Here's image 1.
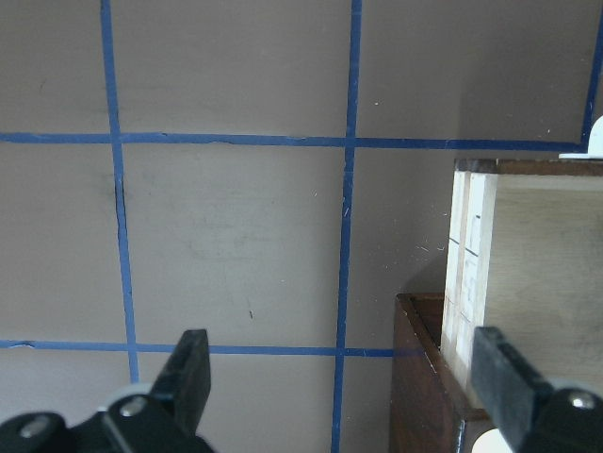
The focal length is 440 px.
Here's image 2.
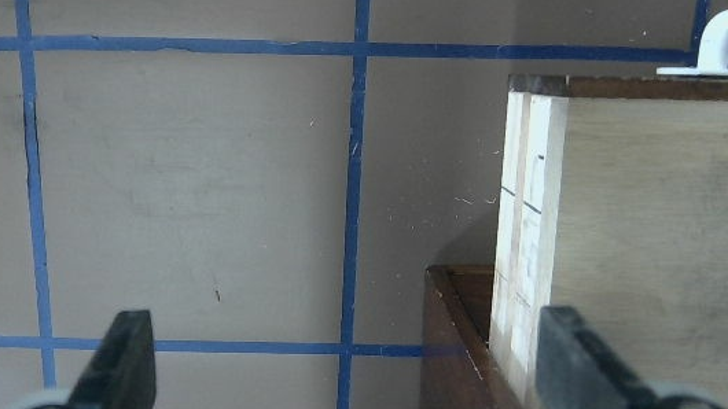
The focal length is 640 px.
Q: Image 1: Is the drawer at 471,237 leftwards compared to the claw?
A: No
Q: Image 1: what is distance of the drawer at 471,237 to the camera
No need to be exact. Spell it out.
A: Twelve inches
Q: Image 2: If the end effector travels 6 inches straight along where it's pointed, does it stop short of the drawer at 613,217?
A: Yes
